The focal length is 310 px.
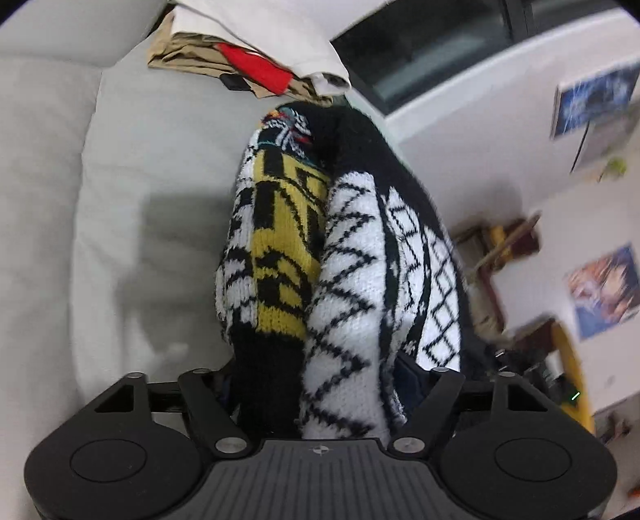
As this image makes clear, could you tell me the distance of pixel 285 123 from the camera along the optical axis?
0.231m

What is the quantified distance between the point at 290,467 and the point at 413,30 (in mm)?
1016

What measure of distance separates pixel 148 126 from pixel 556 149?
2154mm

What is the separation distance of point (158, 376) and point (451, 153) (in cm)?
136.1

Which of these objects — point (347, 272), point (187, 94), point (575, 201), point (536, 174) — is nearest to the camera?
point (347, 272)

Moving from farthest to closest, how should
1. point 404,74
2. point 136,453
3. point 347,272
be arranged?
point 404,74 > point 347,272 > point 136,453

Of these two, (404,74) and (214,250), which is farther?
(404,74)

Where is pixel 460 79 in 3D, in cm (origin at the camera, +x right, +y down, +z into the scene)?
(50.1, -67.3, 89.9)

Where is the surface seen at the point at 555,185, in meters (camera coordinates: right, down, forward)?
(2.239, -0.779, 2.245)

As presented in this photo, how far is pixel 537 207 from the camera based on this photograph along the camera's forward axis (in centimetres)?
282.5

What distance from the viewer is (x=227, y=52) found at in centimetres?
29.0

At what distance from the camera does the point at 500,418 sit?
0.060m

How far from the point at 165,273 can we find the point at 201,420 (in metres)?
0.161

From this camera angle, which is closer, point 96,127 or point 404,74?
point 96,127

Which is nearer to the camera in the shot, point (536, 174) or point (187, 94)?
point (187, 94)

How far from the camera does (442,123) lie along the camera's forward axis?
981mm

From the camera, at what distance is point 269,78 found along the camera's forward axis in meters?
0.328

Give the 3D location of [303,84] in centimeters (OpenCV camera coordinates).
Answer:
(-2.3, -23.4, 36.1)

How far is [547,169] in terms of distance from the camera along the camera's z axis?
1.779m

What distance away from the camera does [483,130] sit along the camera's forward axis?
1.088 meters

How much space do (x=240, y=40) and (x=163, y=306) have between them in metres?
0.307

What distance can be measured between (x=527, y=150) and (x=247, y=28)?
5.619 feet

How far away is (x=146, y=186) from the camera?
0.226m
